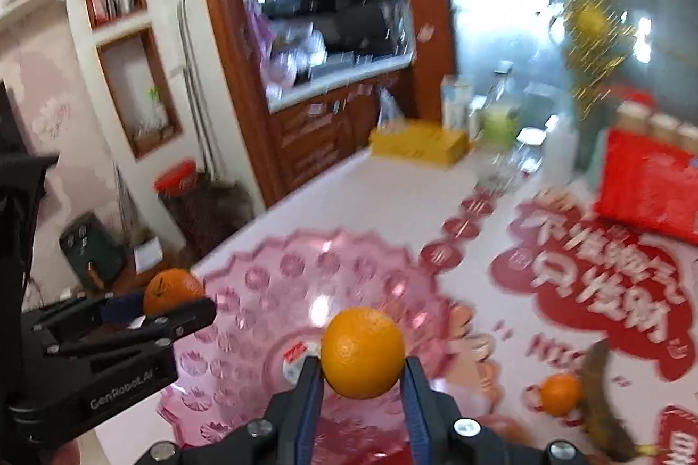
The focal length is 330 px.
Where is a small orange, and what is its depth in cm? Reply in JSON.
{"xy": [361, 343], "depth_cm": 10.9}
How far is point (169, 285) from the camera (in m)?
0.178
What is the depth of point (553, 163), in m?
0.497
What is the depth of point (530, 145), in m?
0.530
